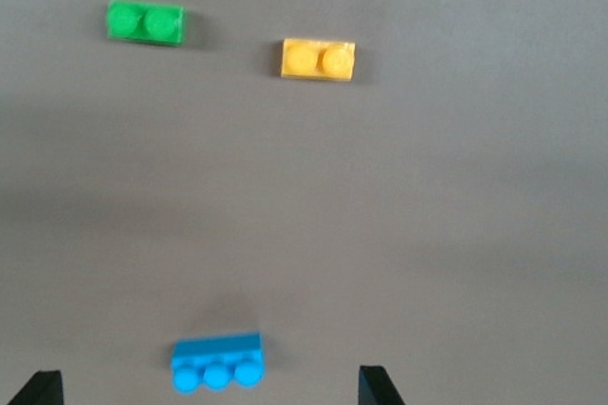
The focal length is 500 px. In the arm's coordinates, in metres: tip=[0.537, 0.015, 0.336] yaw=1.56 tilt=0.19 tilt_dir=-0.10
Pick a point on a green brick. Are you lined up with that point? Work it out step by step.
Green brick: at (133, 21)
Where the gripper would land: (240, 156)
Offset right in the picture ≈ -0.088 m
Offset up in the picture ≈ 0.128 m
Picture right, in the arm's axes = (cos(yaw), sin(yaw)) = (cos(1.56), sin(1.56)) = (0.011, 1.000)
Picture up, in the arm's axes = (-sin(yaw), cos(yaw)) = (-1.000, 0.011)
Move = offset right * picture right + offset up * picture up = -0.088 * (0.011, 1.000) + 0.128 * (-1.000, 0.011) = (-0.129, -0.087) m
Target = tip + move = (0.537, 0.015) + (-0.129, -0.087) = (0.408, -0.072) m
Distance to move = sqrt((-0.129)^2 + (-0.087)^2) = 0.156 m
Lined up (within 0.02 m)? 0.156 >= 0.02, so no
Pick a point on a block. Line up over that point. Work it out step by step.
Block: at (217, 360)
Where the gripper would land: (240, 156)
Offset right in the picture ≈ -0.028 m
Offset up in the picture ≈ -0.207 m
Picture right, in the arm's axes = (cos(yaw), sin(yaw)) = (cos(1.56), sin(1.56)) = (0.011, 1.000)
Picture up, in the arm's axes = (-sin(yaw), cos(yaw)) = (-1.000, 0.011)
Move = offset right * picture right + offset up * picture up = -0.028 * (0.011, 1.000) + (-0.207) * (-1.000, 0.011) = (0.207, -0.030) m
Target = tip + move = (0.537, 0.015) + (0.207, -0.030) = (0.744, -0.015) m
Distance to move = sqrt(0.207^2 + (-0.030)^2) = 0.209 m
Lined up already (within 0.02 m)? 0.209 >= 0.02, so no
